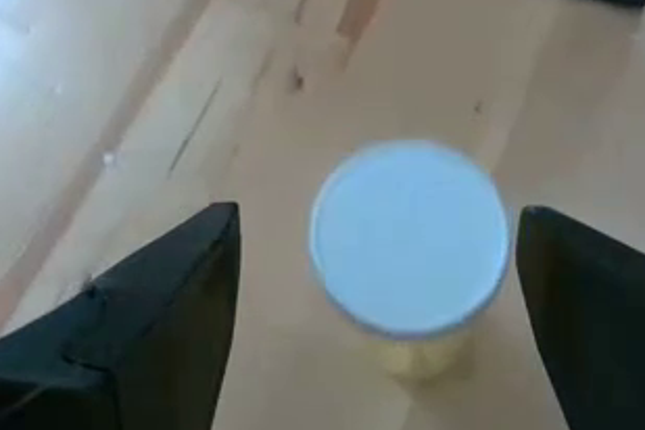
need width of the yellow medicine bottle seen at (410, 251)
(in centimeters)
About 2.6 centimeters.
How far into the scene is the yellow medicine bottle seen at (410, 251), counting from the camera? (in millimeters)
87 millimeters or so.
